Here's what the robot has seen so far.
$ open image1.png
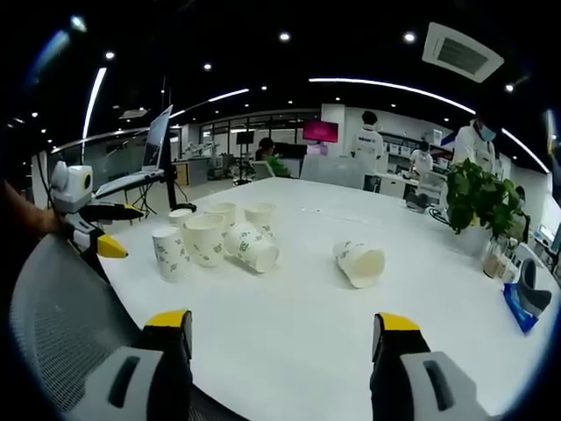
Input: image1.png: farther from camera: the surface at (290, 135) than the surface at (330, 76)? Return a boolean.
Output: True
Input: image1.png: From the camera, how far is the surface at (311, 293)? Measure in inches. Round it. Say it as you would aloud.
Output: Eleven inches.
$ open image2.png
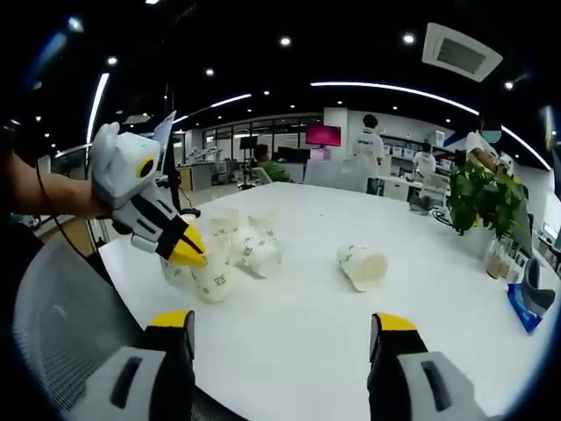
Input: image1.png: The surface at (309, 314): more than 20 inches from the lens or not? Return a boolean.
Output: False
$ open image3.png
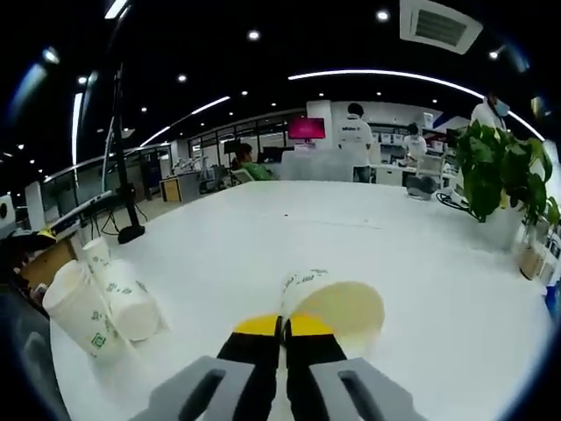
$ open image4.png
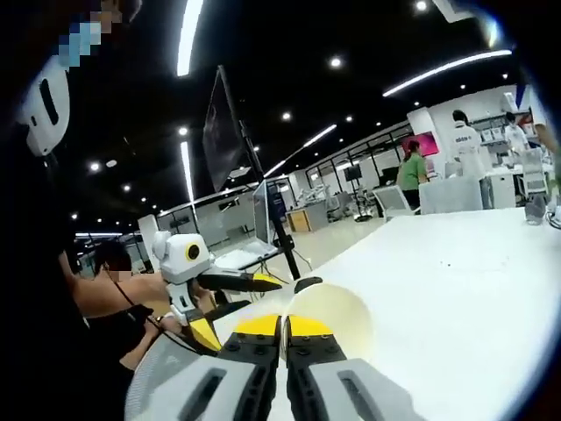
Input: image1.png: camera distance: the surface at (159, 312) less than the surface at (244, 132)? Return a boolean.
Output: True
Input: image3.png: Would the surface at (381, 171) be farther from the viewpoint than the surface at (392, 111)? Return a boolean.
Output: False
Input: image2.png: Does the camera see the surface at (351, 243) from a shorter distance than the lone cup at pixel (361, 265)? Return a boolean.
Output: False
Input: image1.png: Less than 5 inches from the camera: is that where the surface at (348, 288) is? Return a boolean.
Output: False
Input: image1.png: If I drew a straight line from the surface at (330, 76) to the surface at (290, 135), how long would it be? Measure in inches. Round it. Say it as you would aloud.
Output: Ninety-eight inches.
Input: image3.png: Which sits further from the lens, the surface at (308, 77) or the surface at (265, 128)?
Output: The surface at (265, 128).
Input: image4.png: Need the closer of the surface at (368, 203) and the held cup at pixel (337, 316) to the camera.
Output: The held cup at pixel (337, 316).
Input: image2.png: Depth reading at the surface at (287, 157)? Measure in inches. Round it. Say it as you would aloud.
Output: One hundred eighty-one inches.
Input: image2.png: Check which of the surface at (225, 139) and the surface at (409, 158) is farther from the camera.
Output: The surface at (225, 139).
